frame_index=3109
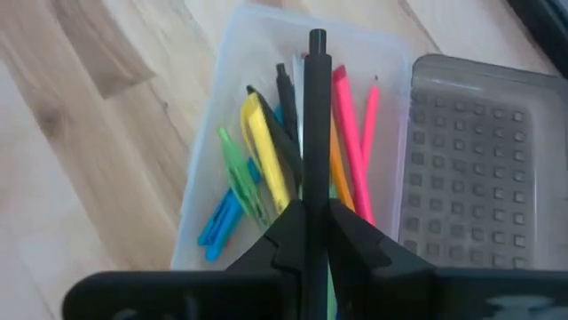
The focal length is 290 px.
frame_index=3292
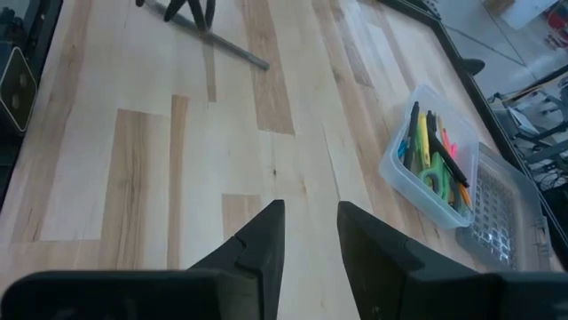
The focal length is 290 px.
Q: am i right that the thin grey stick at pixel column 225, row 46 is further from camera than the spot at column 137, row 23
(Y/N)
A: Y.
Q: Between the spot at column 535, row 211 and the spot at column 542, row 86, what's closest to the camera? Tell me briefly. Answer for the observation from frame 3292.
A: Closer: the spot at column 535, row 211
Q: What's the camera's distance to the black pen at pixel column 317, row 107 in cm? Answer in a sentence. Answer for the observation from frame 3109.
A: The black pen at pixel column 317, row 107 sits about 9.8 cm away.
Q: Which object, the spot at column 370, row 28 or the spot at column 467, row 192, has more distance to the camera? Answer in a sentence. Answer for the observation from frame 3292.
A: It's the spot at column 370, row 28.
